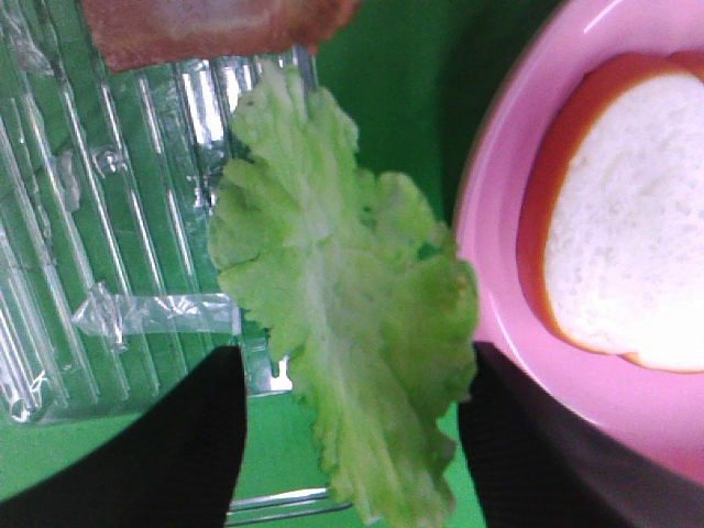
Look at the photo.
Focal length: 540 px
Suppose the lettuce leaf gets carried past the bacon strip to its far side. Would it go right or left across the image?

Left

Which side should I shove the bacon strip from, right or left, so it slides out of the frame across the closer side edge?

Right

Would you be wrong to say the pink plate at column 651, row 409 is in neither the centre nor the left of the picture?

No

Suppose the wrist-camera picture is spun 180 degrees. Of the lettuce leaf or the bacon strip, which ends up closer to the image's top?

The lettuce leaf

